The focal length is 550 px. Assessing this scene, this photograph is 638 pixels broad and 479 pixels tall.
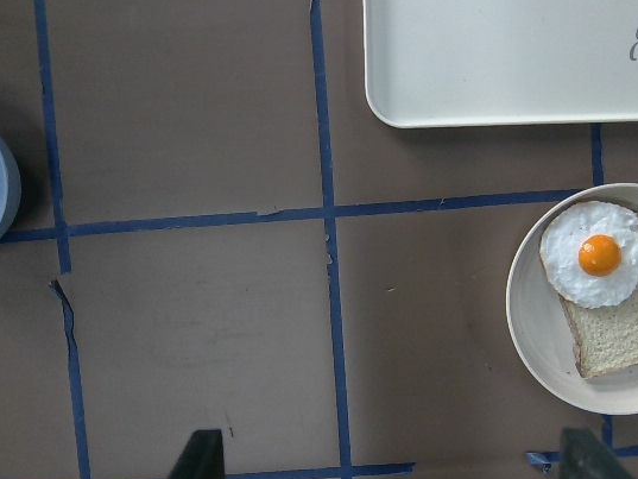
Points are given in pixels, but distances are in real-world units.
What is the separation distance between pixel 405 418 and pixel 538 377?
4.83 inches

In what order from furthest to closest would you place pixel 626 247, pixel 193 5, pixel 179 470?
1. pixel 193 5
2. pixel 626 247
3. pixel 179 470

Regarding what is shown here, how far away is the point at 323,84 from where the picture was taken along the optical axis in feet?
1.591

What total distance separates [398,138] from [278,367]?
9.11 inches

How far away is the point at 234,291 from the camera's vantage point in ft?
1.632

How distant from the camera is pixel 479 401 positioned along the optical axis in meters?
0.491

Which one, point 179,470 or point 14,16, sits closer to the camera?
point 179,470

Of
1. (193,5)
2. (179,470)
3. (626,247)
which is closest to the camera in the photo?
(179,470)

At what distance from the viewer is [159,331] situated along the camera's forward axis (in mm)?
502

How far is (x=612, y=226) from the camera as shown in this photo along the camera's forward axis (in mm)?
452

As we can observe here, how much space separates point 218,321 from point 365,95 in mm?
240

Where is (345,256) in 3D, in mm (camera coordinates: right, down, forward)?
(23, 15, 491)

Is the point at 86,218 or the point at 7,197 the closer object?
the point at 7,197

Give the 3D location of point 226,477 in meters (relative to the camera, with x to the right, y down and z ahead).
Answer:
(-0.085, 0.218, 0.506)

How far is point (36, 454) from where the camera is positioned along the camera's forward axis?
51.4 cm

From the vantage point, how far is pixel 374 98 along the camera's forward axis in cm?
48.0

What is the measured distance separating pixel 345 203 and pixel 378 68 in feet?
0.398

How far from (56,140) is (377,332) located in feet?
1.087

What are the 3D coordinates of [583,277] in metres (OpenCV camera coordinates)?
(0.222, 0.032, 0.452)

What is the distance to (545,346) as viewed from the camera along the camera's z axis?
0.477 meters

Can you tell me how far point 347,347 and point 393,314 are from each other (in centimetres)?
5.1

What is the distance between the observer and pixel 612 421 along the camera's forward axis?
19.10 inches

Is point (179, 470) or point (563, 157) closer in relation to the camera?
point (179, 470)
